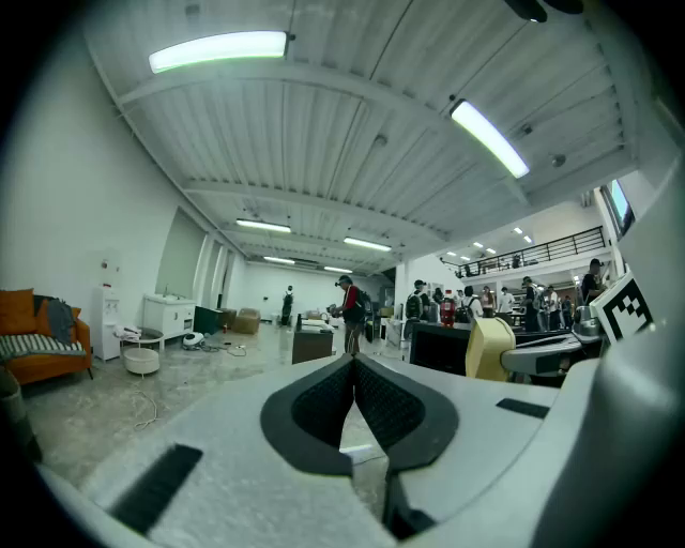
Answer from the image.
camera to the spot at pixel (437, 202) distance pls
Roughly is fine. 235 centimeters.
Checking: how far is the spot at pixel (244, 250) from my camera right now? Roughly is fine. 471 centimeters.
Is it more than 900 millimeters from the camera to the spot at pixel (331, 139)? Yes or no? Yes.
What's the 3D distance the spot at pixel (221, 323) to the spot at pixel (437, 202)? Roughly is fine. 548 centimeters.
